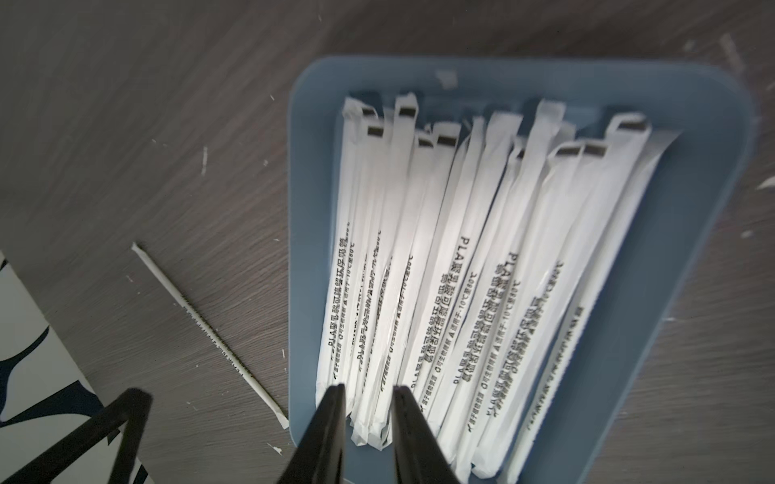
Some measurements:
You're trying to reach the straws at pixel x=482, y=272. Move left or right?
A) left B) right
B)
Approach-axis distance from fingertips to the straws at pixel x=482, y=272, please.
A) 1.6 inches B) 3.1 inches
B)
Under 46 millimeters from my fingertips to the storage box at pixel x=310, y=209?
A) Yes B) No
B)
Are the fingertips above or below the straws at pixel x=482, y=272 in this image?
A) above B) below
B)
